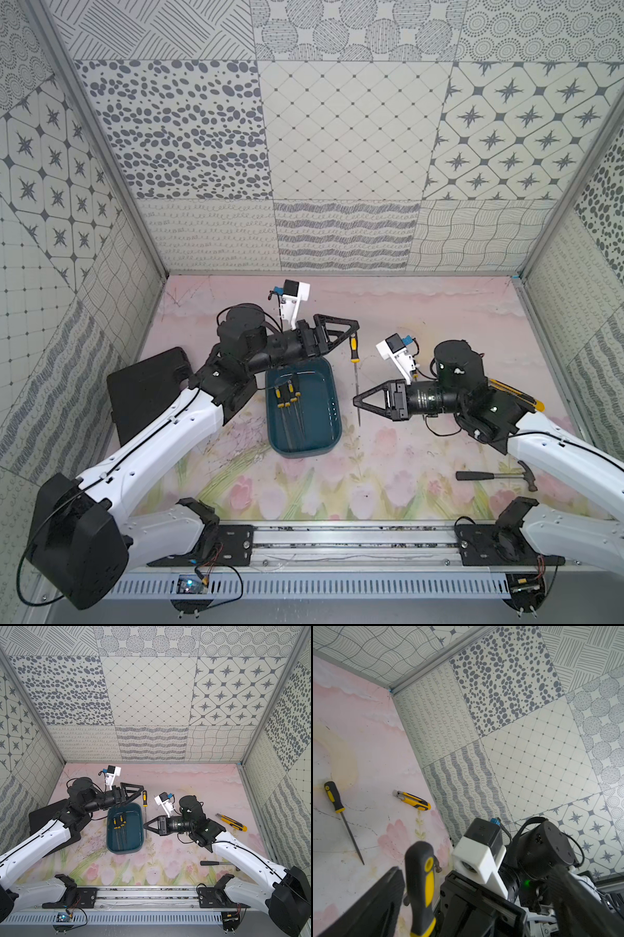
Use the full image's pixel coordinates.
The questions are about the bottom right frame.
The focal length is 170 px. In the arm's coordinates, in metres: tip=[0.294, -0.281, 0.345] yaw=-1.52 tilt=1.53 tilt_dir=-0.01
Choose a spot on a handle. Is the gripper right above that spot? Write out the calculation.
Handle: pixel (421, 884)
Spot straight below the gripper: (422, 896)
Gap right in the image ≈ -0.006 m
Gap up in the image ≈ 0.003 m
Image right, in the arm's axes = (cos(yaw), sin(yaw)) = (cos(-1.52), sin(-1.52)) = (0.051, -0.999)
Image up, in the arm's axes = (-sin(yaw), cos(yaw)) = (0.999, 0.051)
Move = gap right × image right + gap up × image up = -0.006 × (0.051, -0.999) + 0.003 × (0.999, 0.051) = (0.003, 0.006) m
Goal = tip + move = (0.294, -0.281) + (0.003, 0.006) = (0.297, -0.275) m
Distance to move = √(0.003² + 0.006²) = 0.007 m
Lined up (within 0.02 m)? 0.007 < 0.02, so yes
